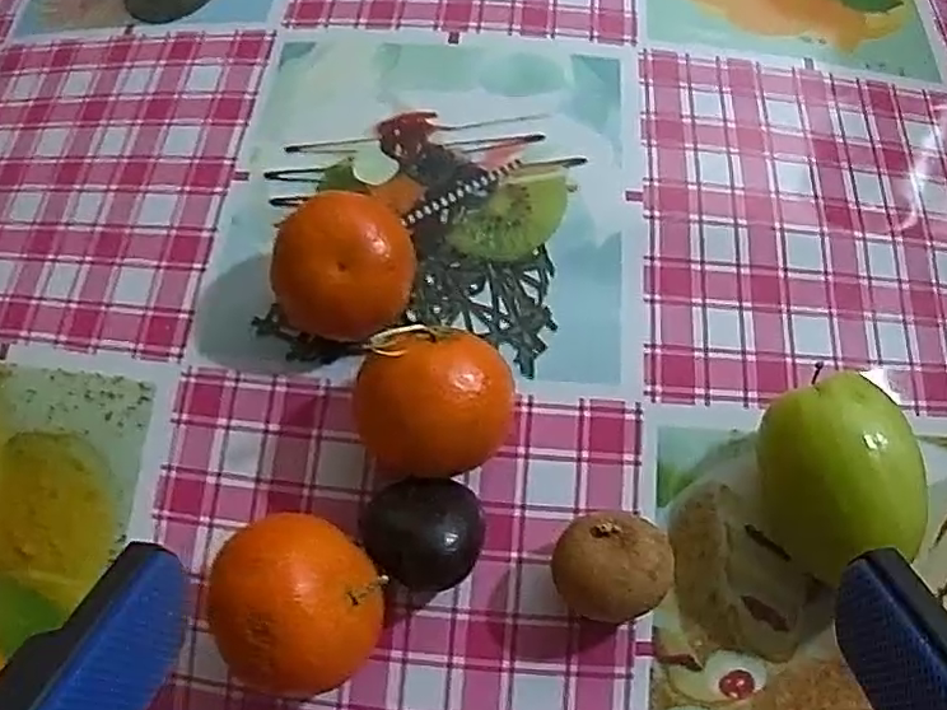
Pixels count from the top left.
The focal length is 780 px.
(1) Comparing the brown fruit at x=615, y=564 with the tangerine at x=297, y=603, which is smaller in real life?
Solution: brown fruit
(2) Relative position in the image: is the green fruit at x=841, y=459 right or left of the tangerine?
Solution: right
(3) Is the green fruit at x=841, y=459 to the right of the brown fruit at x=615, y=564 or to the left of it, in the image?
Solution: right
(4) Looking from the tangerine in the image, is the green fruit at x=841, y=459 up or down?
Solution: up
